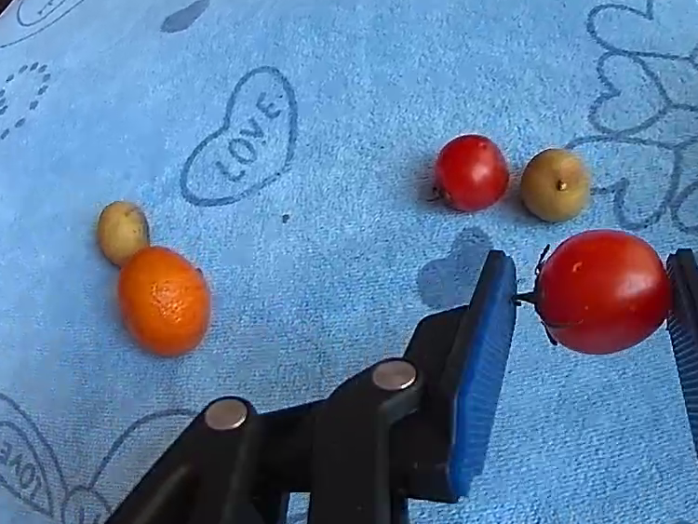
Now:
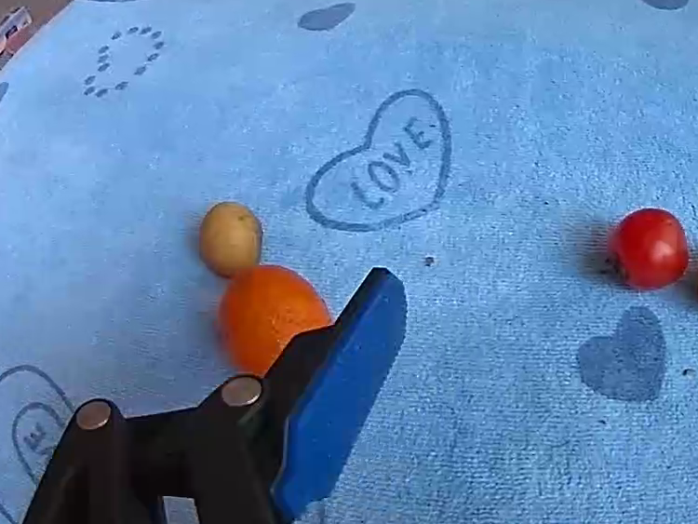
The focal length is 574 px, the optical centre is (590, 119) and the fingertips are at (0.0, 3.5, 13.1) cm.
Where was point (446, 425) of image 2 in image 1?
[312, 360]
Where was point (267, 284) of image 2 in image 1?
[151, 264]
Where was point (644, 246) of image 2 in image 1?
[464, 170]
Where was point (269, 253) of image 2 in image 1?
[156, 239]
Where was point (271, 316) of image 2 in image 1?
[156, 290]
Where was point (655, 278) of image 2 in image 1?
[480, 198]
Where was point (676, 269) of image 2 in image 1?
[496, 187]
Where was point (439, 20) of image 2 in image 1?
out of view
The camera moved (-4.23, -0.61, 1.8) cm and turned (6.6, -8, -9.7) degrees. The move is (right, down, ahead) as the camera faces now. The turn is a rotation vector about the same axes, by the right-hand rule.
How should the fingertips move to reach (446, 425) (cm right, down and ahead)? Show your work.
Same point in image 1: (312, 360)
Lens distortion: too large to triangulate
Estimated depth: about 15.4 cm
Right of the camera: about -4.4 cm
Down from the camera: about 9.4 cm
From the fingertips = (right, down, depth) - fingertips = (-4.4, 9.4, 15.4) - (0.0, 3.5, 13.1) = (-4.4, 5.9, 2.3) cm
Between the fingers? no
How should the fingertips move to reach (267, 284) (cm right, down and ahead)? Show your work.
Same point in image 1: (151, 264)
Lens distortion: too large to triangulate
Estimated depth: about 14.5 cm
Right of the camera: about -9.5 cm
Down from the camera: about 4.9 cm
From the fingertips = (right, down, depth) - fingertips = (-9.5, 4.9, 14.5) - (0.0, 3.5, 13.1) = (-9.5, 1.4, 1.4) cm
Between the fingers? no
